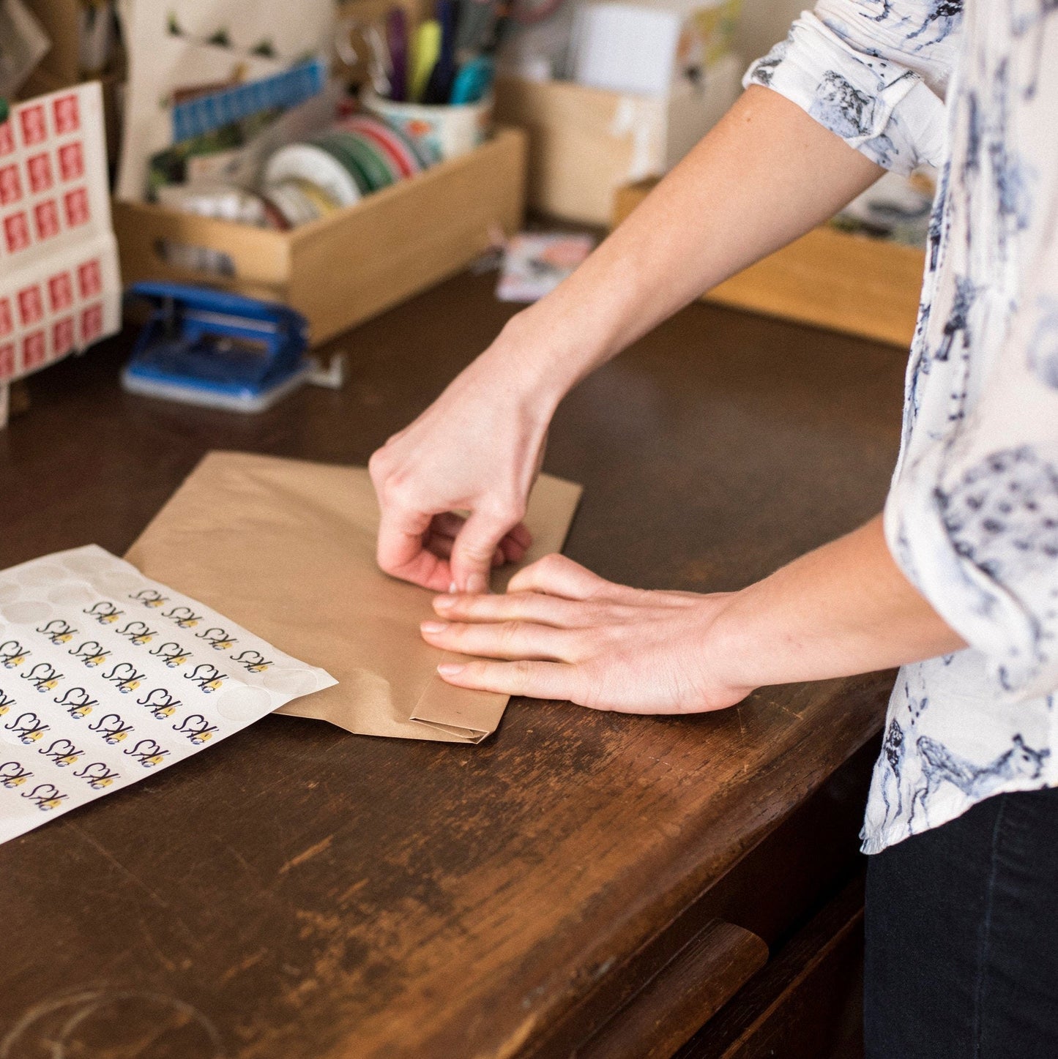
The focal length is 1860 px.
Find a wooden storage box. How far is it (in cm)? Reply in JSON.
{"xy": [345, 241], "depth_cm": 139.3}
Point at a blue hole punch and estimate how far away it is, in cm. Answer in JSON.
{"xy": [215, 348], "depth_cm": 133.9}
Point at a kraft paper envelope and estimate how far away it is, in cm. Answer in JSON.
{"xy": [326, 585], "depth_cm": 107.9}
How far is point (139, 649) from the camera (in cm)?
99.6
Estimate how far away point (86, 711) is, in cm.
95.9
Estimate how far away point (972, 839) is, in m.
0.936
